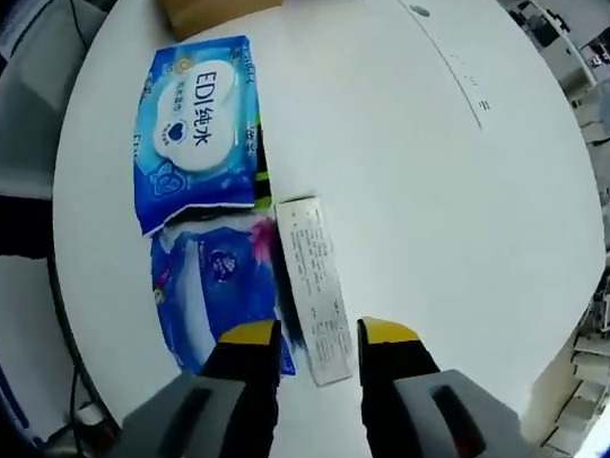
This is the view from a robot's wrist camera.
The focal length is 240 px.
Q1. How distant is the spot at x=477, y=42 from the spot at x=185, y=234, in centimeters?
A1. Approx. 53.5 cm.

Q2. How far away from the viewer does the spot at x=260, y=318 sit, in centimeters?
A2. Approx. 14.3 cm.

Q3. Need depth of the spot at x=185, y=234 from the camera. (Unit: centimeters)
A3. Approx. 13.7 cm.

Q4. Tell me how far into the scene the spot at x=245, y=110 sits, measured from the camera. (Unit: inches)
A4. Approx. 6.5 in.

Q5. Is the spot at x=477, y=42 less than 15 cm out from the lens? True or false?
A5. False.

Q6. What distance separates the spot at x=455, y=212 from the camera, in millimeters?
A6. Approx. 207 mm.

